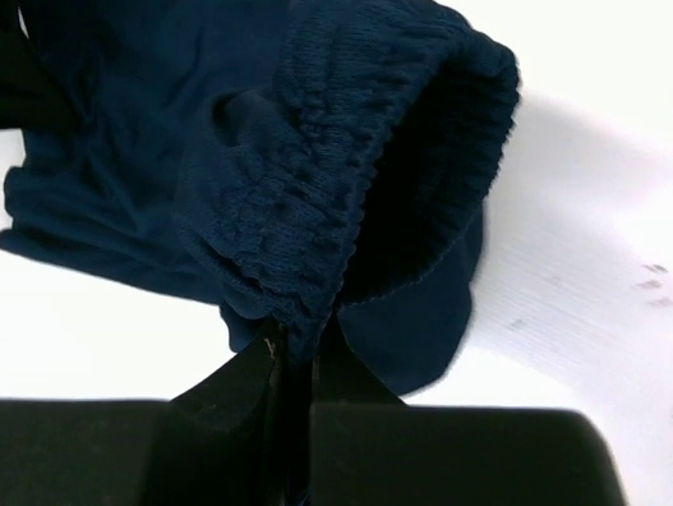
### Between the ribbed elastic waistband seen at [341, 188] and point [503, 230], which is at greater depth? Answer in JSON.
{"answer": "point [503, 230]"}

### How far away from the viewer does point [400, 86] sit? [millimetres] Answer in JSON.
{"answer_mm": 108}

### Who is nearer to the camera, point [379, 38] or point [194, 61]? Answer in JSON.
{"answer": "point [379, 38]"}

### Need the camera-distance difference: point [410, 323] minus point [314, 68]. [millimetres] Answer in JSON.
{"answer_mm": 198}

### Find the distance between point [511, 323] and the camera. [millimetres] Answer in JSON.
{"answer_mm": 329}

